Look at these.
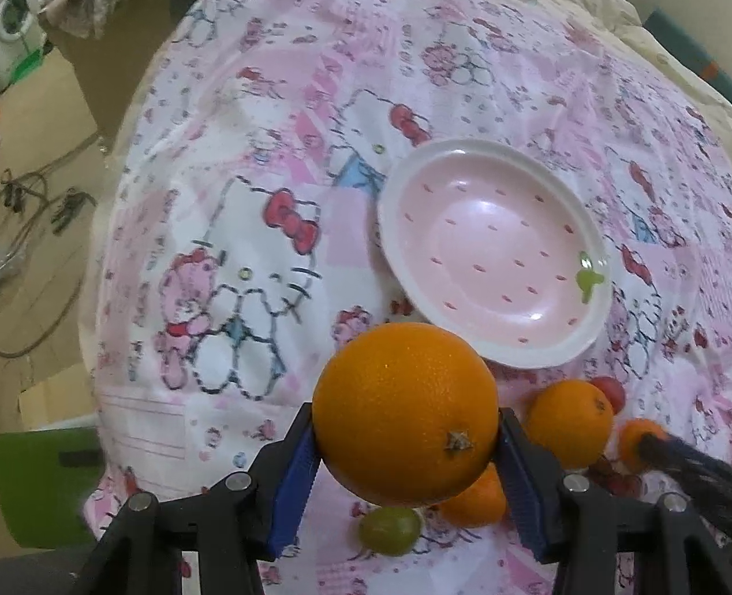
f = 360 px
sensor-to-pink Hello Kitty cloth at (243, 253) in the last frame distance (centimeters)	20.6
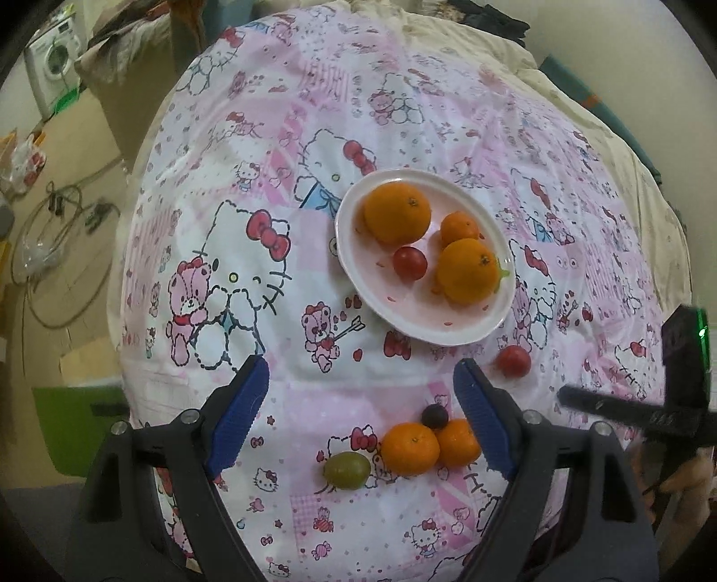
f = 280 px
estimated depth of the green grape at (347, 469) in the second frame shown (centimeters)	15.7
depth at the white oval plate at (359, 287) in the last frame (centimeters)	21.8
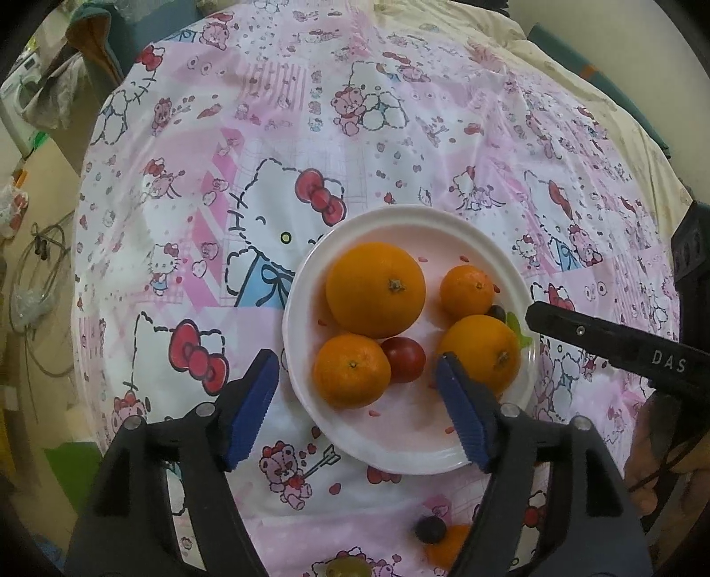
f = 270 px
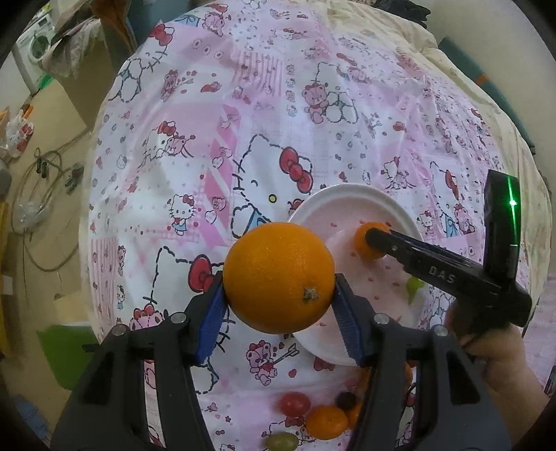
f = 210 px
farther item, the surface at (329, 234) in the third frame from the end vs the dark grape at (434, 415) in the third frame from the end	surface at (329, 234) in the third frame from the end
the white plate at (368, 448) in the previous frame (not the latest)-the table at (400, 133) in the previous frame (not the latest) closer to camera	white plate
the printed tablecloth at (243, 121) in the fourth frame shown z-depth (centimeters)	23.5
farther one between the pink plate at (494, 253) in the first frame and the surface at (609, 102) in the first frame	surface at (609, 102) in the first frame
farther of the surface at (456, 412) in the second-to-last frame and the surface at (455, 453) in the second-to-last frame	surface at (455, 453) in the second-to-last frame
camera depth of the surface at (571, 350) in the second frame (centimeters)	28.0
